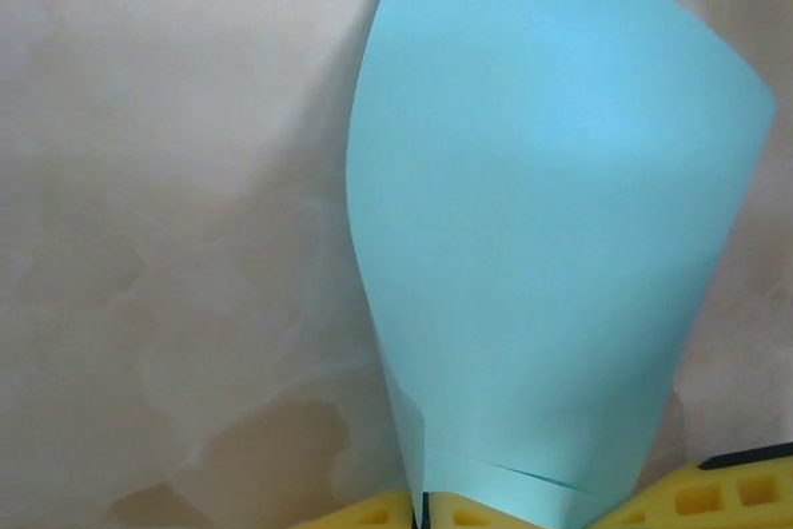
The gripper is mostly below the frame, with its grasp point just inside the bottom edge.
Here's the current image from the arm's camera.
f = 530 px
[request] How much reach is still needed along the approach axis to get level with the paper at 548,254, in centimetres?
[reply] approx. 4.0cm
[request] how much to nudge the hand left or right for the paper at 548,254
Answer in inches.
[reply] 1.1in right
